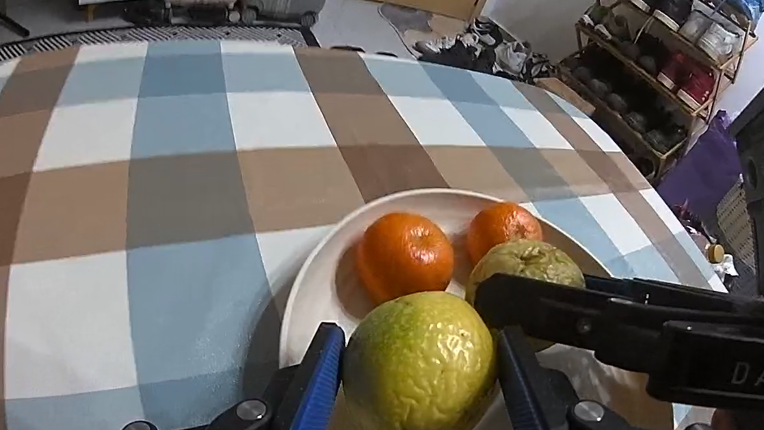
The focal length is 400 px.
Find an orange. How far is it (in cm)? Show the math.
Location: (408, 255)
Edges: (353, 264), (451, 244)
Size in the image = sqrt((451 - 353)**2 + (264 - 244)**2) = 100 px
True size ~ 4.2 cm
Distance from the camera = focal length * true size / size in the image = 400 * 4.2 / 100 = 16.8 cm
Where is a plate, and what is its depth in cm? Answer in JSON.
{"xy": [314, 291], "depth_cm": 14.8}
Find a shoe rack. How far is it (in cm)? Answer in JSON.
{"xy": [669, 36], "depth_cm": 123.5}
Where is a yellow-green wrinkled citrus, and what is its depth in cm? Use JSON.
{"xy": [421, 372], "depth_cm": 10.1}
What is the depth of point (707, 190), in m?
1.122
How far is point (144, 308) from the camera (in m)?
0.134
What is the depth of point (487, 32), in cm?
197.1
